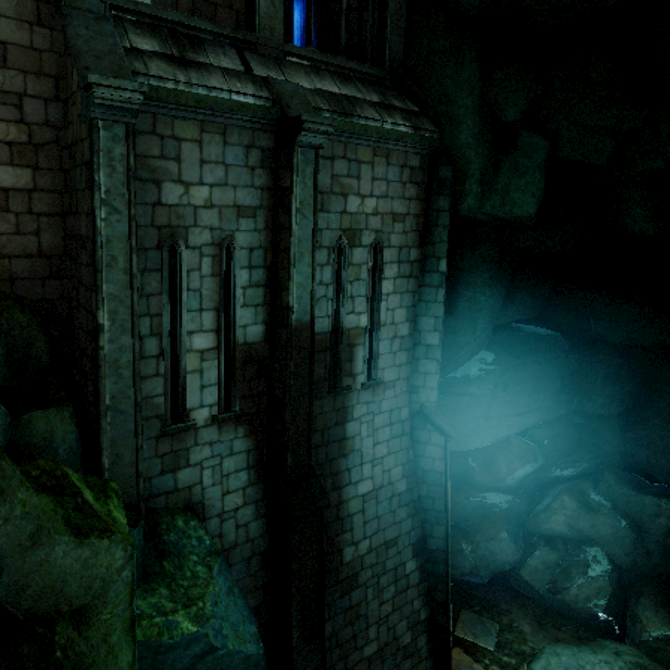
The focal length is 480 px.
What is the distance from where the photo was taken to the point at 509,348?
15272 mm

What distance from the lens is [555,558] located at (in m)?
17.1

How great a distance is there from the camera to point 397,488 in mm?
11475

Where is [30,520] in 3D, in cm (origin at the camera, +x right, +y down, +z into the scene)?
(-274, 165, 414)

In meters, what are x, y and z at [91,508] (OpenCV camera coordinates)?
(-2.49, 1.75, 4.76)

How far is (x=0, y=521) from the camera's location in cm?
394

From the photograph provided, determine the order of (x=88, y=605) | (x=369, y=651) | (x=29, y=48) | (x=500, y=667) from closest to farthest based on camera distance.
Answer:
(x=88, y=605) → (x=29, y=48) → (x=369, y=651) → (x=500, y=667)

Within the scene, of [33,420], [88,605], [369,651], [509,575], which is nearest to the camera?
[88,605]

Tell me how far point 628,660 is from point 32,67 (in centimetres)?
1272

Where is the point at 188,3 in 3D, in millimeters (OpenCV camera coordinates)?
(-2448, -5546, 7315)

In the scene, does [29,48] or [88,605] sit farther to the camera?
[29,48]

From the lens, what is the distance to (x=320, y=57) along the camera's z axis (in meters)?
8.68

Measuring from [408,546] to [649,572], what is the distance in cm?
949

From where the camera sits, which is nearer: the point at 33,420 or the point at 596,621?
the point at 33,420

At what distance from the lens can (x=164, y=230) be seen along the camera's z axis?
6.88 meters

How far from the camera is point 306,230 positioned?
312 inches

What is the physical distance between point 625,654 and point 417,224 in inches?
321

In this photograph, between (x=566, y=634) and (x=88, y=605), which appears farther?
(x=566, y=634)

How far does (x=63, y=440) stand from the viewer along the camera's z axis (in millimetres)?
5894

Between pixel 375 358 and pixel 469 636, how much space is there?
10.2 meters

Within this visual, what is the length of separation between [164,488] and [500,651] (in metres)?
12.4

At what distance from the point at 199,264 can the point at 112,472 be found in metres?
3.29

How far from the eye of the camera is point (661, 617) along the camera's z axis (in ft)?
50.7
